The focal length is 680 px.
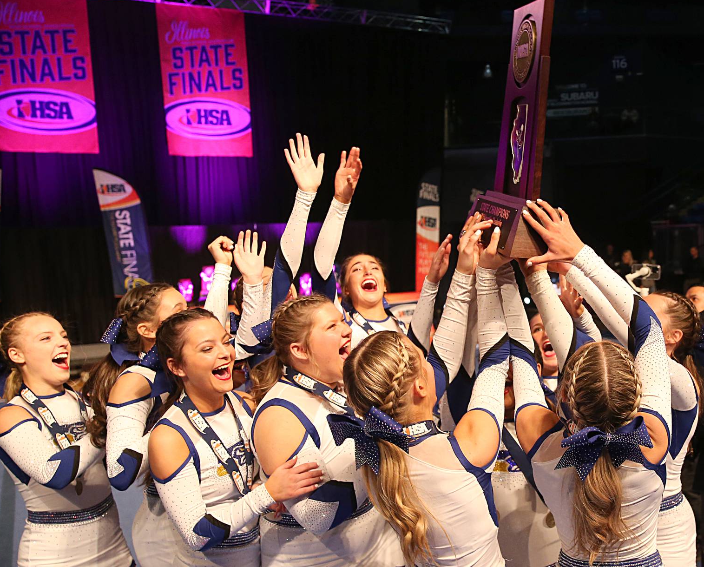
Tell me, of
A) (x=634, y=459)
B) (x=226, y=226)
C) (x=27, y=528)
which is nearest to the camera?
(x=634, y=459)

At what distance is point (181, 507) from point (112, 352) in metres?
0.84

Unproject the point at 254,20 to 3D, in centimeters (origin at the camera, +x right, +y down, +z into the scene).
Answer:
(-143, -386, 1004)

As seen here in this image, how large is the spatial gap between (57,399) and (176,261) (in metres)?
8.03

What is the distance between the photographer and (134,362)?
2.40 m

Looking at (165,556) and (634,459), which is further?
(165,556)

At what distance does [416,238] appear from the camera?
11509 mm

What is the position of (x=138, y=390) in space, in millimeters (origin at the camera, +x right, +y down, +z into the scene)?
(-657, 328, 2112)

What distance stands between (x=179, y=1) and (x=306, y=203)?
337 inches

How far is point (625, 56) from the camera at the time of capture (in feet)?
44.5

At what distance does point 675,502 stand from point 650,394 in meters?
0.59

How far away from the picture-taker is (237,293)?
3.20 m

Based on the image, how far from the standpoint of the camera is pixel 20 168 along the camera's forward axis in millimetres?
9007

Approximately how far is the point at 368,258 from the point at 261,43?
796 centimetres

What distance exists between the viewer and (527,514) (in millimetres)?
2264

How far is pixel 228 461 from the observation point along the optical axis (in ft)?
6.51

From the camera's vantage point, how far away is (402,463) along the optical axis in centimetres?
160

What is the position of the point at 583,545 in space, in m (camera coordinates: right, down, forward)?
(0.58, 0.65, 1.70)

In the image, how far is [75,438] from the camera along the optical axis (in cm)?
238

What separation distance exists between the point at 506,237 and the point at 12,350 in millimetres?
1698

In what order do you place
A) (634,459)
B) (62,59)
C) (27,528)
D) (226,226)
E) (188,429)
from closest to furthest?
(634,459), (188,429), (27,528), (62,59), (226,226)

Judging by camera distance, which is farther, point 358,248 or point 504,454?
point 358,248

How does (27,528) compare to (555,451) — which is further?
(27,528)
